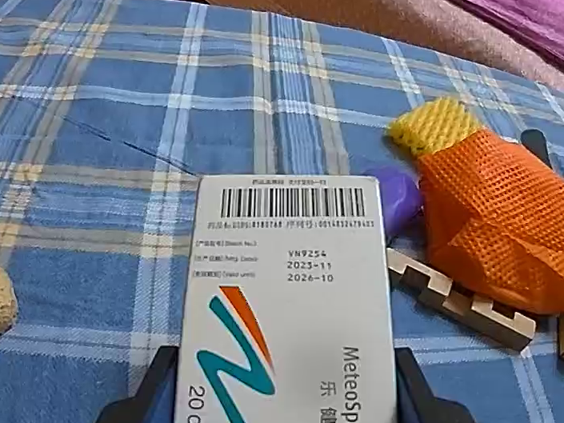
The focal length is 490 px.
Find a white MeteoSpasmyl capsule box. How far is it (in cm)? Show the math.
Pixel: (290, 352)
Endpoints: (178, 352), (394, 352)
Span in the image = 394 - 178 = 216 px
True span ≈ 4.8 cm
Distance = focal length × true span / span in the image = 490 × 4.8 / 216 = 10.9 cm
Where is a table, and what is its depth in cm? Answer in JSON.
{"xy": [42, 152], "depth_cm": 21.7}
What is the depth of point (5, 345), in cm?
15.1
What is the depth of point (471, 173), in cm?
20.9
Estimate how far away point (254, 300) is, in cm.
11.3
